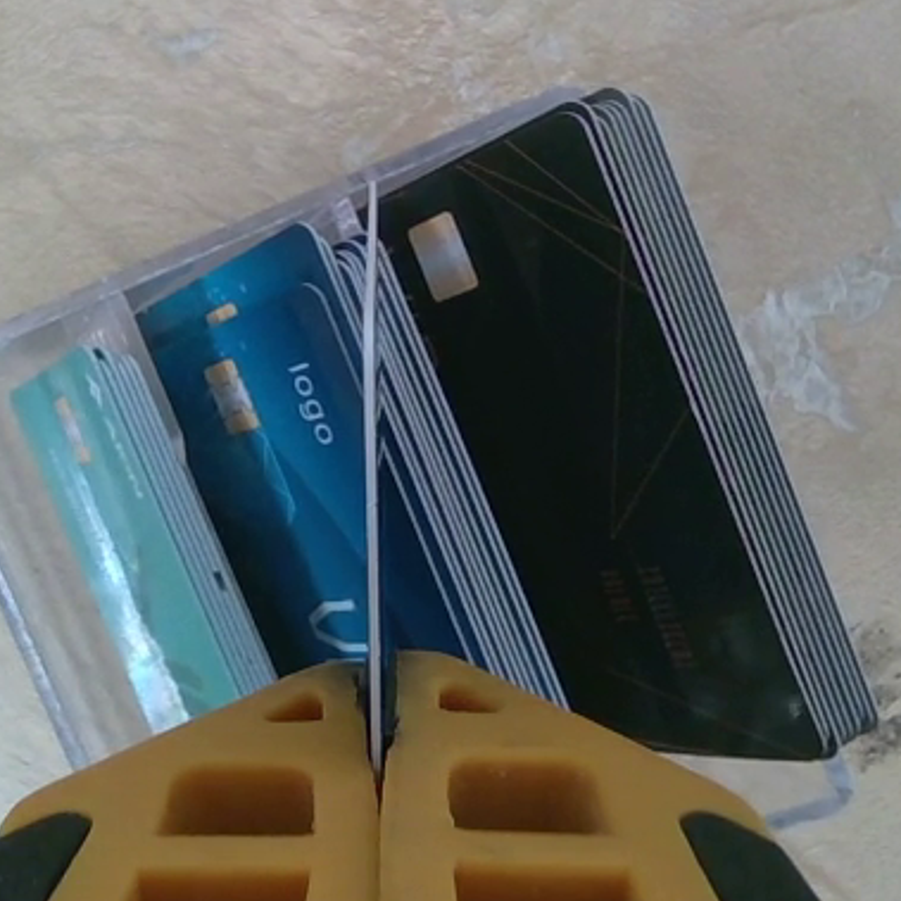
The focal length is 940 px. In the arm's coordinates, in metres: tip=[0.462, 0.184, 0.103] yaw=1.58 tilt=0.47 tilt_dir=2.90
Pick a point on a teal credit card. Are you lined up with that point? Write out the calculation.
Teal credit card: at (198, 681)
Going straight down, the gripper lands at: (361, 626)
Gap right in the image ≈ -0.022 m
Gap up in the image ≈ -0.015 m
Image right, in the arm's axes = (cos(yaw), sin(yaw)) = (cos(1.58), sin(1.58)) = (-0.009, 1.000)
Image up, in the arm's axes = (-sin(yaw), cos(yaw)) = (-1.000, -0.009)
Move = gap right × image right + gap up × image up = -0.022 × (-0.009, 1.000) + (-0.015) × (-1.000, -0.009) = (0.015, -0.022) m
New position = tip + move = (0.462, 0.184) + (0.015, -0.022) = (0.477, 0.162) m
Length of the move = √(0.015² + (-0.022)²) = 0.027 m
Lined up (within 0.02 m)? 0.027 ≥ 0.02, so no
